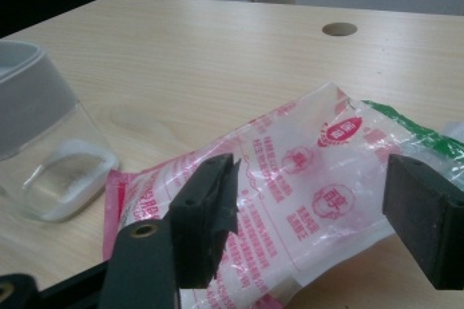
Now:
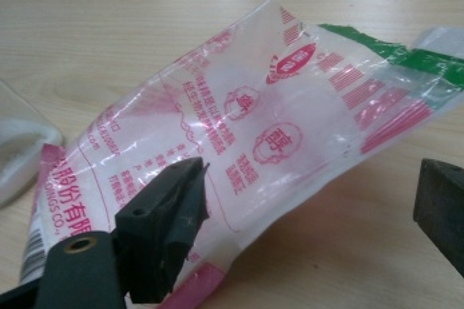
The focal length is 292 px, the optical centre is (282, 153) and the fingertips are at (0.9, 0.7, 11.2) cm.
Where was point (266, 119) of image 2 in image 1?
[321, 179]
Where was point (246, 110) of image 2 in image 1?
[300, 166]
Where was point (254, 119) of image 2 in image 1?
[310, 177]
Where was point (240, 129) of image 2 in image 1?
[296, 182]
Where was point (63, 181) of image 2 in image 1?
[148, 210]
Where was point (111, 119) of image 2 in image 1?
[193, 163]
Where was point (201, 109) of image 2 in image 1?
[263, 161]
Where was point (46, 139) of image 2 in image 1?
[106, 164]
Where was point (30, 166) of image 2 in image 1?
[93, 187]
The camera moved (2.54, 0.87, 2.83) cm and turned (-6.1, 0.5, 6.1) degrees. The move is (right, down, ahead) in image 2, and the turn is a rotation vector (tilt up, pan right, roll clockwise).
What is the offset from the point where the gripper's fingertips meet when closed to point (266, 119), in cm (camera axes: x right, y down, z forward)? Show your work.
In image 1: (321, 179)
Lens distortion: small
Corrected for the turn = (321, 179) rotated by (6.1, -0.5, -6.1) degrees = (319, 144)
Disparity in x = 319 - 266 = 53 px
Pixels from centre = 319 - 282 = 37 px
Depth = (focal length * move right - pixels from centre * move ahead) / disparity = (292 * 2.54 - 37 * 2.83) / 53 = (741.68 - 104.71) / 53 = 636.97 / 53 = 12.0 cm
Right of the camera = (x - centre x) * depth / focal length = (266 - 282) * 12.0 / 292 = -0.7 cm
Down from the camera = (y - centre y) * depth / focal length = (119 - 153) * 12.0 / 292 = -1.4 cm
From the fingertips = (right, down, depth) - fingertips = (-0.7, -1.4, 12.0) - (0.9, 0.7, 11.2) = (-1.6, -2.1, 0.8) cm
Between the fingers? maybe
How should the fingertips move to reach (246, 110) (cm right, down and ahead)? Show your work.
In image 1: (300, 166)
Lens distortion: small
Corrected for the turn = (300, 166) rotated by (6.1, -0.5, -6.1) degrees = (297, 133)
Disparity in x = 297 - 246 = 51 px
Pixels from centre = 297 - 282 = 15 px
Depth = (focal length * move right - pixels from centre * move ahead) / disparity = (292 * 2.54 - 15 * 2.83) / 51 = (741.68 - 42.45) / 51 = 699.23 / 51 = 13.7 cm
Right of the camera = (x - centre x) * depth / focal length = (246 - 282) * 13.7 / 292 = -1.7 cm
Down from the camera = (y - centre y) * depth / focal length = (110 - 153) * 13.7 / 292 = -2.0 cm
From the fingertips = (right, down, depth) - fingertips = (-1.7, -2.0, 13.7) - (0.9, 0.7, 11.2) = (-2.6, -2.7, 2.5) cm
Between the fingers? no
